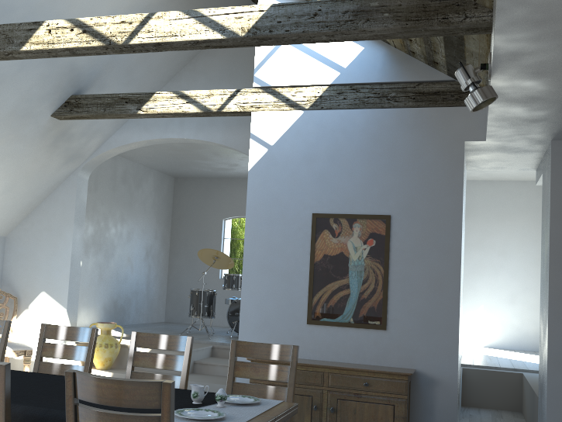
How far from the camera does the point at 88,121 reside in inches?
318

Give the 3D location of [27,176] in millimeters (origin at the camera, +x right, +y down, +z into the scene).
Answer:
(-3054, -416, 8156)

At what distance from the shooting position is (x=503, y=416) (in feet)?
27.0

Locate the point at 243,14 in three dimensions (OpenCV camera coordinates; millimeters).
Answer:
(-269, -1382, 4847)

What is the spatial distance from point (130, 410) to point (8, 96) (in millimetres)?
4561

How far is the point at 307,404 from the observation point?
6031mm

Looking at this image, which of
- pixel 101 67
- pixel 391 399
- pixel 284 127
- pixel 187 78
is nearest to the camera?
pixel 391 399

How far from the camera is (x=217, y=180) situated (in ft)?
45.3

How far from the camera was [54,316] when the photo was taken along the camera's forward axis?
8619 mm

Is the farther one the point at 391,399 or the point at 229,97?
the point at 229,97

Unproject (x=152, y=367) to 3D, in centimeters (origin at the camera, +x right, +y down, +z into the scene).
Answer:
(-89, 108, 471)

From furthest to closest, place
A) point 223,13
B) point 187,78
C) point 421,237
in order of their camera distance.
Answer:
point 187,78 → point 421,237 → point 223,13

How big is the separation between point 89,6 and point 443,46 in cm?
334

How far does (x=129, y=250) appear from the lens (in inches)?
482

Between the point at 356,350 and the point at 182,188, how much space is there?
27.3 feet

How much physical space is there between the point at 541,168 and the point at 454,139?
121 cm

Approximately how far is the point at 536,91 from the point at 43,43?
3.63 metres

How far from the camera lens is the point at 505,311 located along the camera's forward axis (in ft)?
39.7

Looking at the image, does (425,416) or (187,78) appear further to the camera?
(187,78)

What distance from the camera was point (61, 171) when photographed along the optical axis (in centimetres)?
858

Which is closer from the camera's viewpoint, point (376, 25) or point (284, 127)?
point (376, 25)

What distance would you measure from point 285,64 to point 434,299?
2673 mm

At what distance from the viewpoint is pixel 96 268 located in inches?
440
